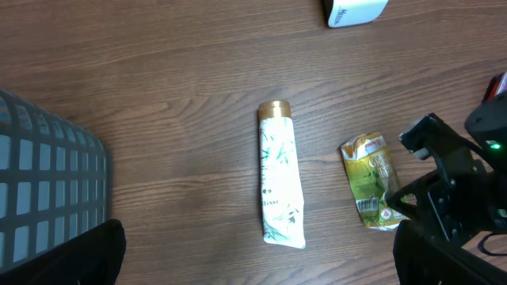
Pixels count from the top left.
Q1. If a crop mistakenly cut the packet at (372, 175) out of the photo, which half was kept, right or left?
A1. left

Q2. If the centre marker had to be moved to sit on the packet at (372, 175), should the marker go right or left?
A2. right

